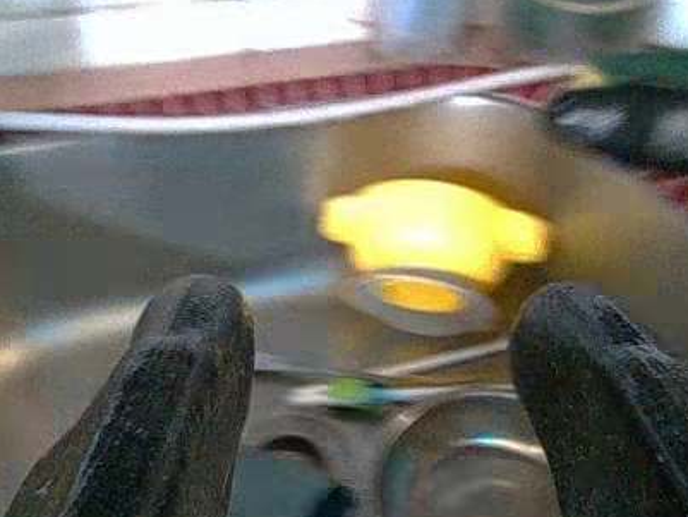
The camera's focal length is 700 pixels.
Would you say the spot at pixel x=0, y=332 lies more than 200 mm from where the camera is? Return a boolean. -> True
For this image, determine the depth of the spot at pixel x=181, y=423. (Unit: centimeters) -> Approximately 6.7 cm.
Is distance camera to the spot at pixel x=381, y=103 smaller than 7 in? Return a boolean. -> False
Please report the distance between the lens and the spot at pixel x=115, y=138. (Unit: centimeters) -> Estimated at 40.3 cm.
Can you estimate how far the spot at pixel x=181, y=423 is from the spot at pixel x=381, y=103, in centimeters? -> 37.6 cm or so.
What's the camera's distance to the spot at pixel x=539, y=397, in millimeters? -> 99 mm, roughly.
